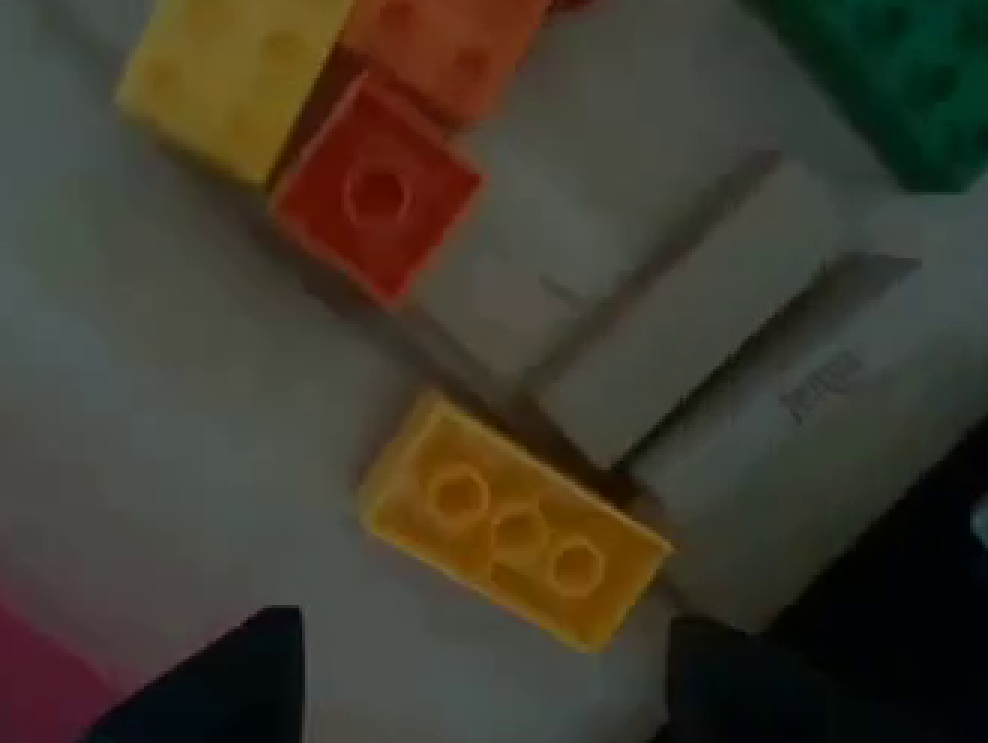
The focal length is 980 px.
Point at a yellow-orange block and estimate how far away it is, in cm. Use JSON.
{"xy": [516, 522], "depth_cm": 21.7}
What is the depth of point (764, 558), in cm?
25.0
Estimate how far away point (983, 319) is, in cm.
23.7
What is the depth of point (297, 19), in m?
0.180
